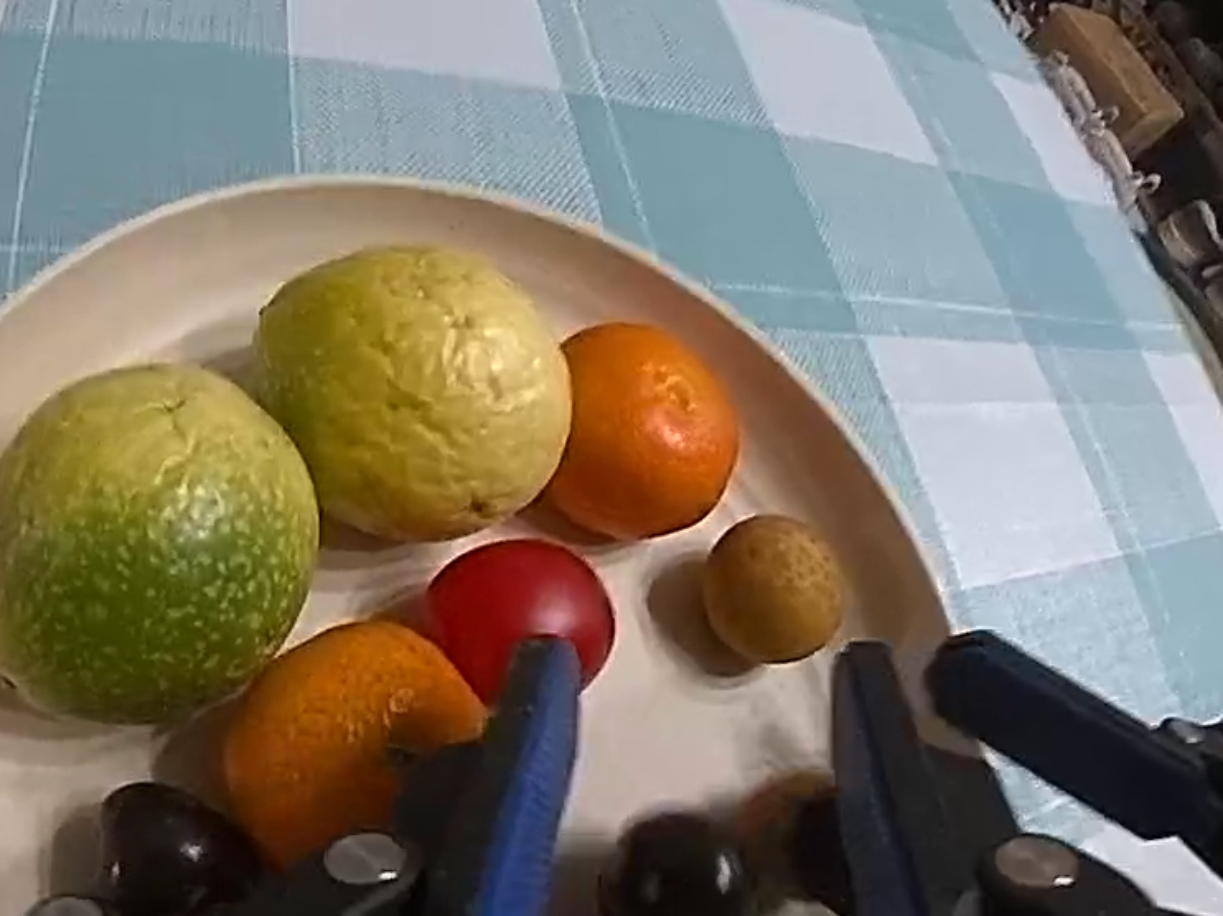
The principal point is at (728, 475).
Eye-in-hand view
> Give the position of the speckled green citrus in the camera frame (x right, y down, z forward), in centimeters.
(-7.6, 1.9, 12.2)
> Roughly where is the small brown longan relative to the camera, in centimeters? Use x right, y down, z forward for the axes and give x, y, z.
(1.3, 3.7, 20.7)
